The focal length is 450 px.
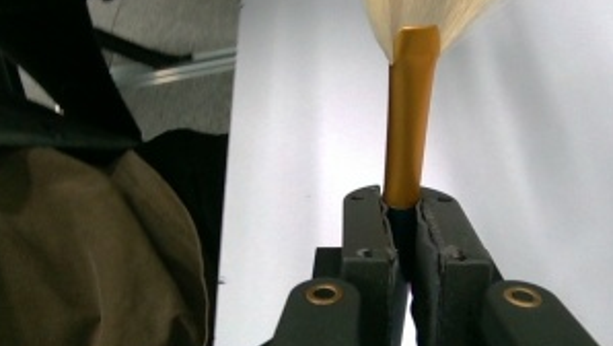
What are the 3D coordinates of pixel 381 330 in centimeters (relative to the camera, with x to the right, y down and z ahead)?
(1.3, 2.7, 7.6)

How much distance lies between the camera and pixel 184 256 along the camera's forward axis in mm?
315

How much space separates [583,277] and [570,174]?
50 millimetres

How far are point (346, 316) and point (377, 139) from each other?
0.179m

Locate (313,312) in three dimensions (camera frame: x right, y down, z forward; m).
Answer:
(0.001, 0.021, 0.067)

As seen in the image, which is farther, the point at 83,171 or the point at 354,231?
the point at 83,171

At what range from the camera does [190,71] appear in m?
1.238

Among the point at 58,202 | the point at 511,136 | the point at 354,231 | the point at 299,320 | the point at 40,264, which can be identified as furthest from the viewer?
the point at 58,202

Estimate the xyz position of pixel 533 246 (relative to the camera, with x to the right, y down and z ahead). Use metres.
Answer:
(0.098, 0.031, 0.182)

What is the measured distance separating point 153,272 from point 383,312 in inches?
10.00

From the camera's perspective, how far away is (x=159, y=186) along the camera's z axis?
34.4cm

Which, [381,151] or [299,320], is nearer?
[299,320]

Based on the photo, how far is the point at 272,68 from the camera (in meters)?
0.287

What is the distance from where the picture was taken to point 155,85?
49.10 inches

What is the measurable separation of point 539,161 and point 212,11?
1.307 m

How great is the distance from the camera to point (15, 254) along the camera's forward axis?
28.9cm

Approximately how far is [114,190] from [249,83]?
134 millimetres

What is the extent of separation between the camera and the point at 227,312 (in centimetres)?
20.6

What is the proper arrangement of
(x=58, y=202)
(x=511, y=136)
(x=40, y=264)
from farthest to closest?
(x=58, y=202)
(x=40, y=264)
(x=511, y=136)

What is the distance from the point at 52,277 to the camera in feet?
0.955

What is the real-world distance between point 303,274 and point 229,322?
39 millimetres

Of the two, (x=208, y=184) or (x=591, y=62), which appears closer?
(x=591, y=62)

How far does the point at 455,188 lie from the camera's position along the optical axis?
20.8 centimetres
